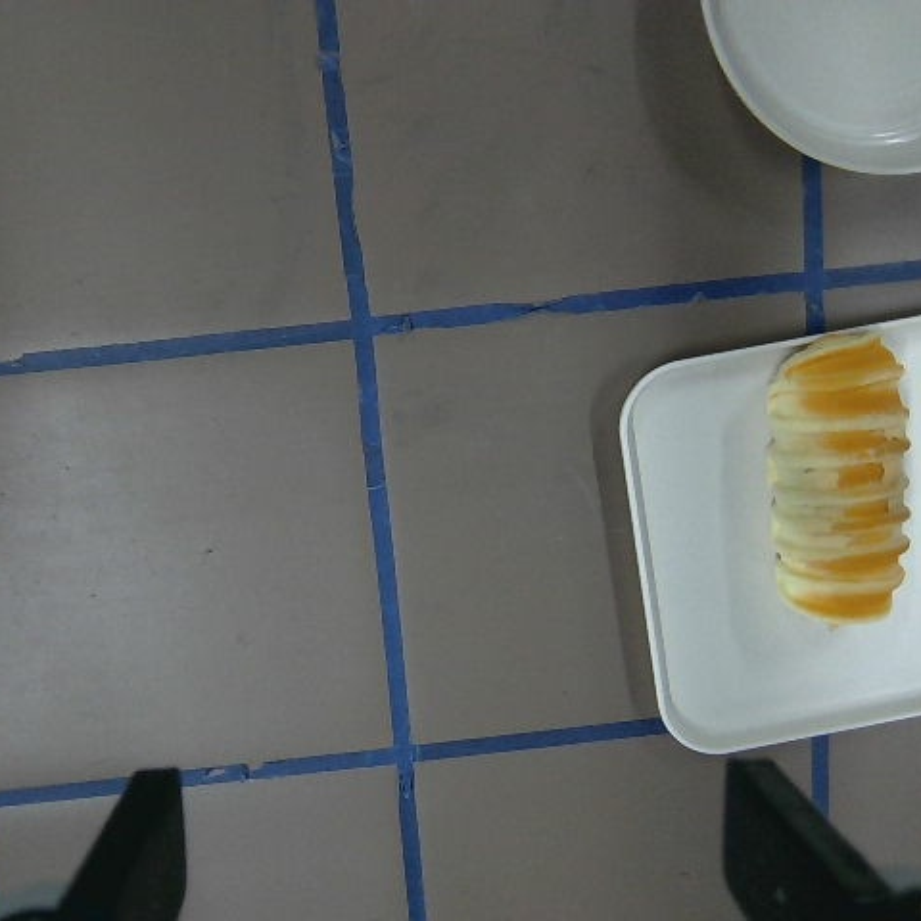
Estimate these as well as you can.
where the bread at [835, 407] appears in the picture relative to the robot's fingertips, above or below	above
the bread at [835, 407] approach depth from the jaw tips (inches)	11
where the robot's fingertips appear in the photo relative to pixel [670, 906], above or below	above
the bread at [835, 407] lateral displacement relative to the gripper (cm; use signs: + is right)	21
